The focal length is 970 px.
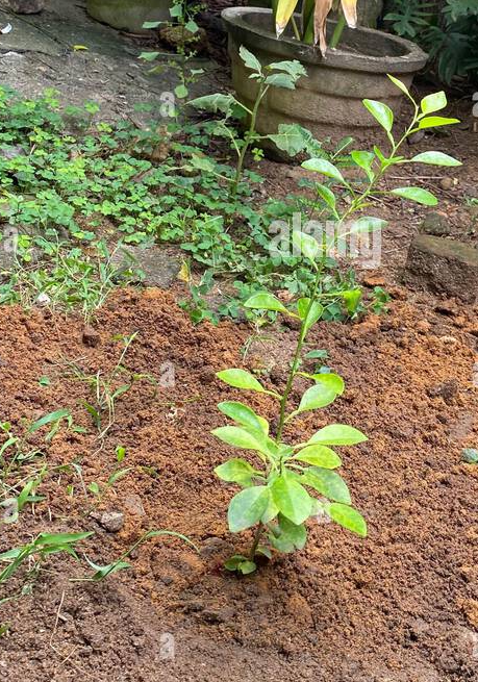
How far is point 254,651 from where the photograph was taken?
163 cm

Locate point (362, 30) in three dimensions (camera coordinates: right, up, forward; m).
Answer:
(0.46, 1.16, 3.54)

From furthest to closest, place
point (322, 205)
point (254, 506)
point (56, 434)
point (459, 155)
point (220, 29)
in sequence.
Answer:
point (220, 29), point (459, 155), point (322, 205), point (56, 434), point (254, 506)

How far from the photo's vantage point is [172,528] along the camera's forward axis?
1805 mm

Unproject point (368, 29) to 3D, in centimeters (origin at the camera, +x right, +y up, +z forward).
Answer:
(50, 121, 368)

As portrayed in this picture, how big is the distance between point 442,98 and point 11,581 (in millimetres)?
1325

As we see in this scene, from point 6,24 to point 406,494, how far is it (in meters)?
2.86

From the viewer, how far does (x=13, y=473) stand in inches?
73.4

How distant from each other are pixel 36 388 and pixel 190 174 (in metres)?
1.25

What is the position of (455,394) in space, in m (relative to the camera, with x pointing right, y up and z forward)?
(0.52, -0.13, 2.29)

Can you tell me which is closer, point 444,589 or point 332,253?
point 444,589

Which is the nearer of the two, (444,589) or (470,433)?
(444,589)

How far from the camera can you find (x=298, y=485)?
5.03 ft

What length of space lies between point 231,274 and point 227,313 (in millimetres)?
235

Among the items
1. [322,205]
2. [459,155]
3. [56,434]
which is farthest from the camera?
[459,155]

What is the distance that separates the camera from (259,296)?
1.70 m

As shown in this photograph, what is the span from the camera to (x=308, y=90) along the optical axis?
10.2 ft

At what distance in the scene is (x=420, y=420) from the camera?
7.13ft

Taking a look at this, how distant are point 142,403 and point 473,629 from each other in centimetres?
82

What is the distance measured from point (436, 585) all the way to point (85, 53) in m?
2.83

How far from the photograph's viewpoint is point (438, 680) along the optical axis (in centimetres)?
164

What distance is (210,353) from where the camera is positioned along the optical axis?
2.26 meters
